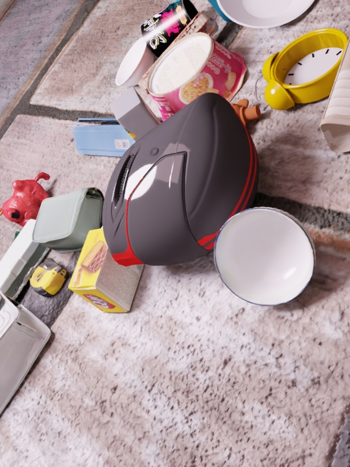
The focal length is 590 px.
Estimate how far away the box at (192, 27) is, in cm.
113.3
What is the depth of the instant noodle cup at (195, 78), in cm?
104.5
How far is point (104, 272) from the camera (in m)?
0.87
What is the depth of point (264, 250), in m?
0.68
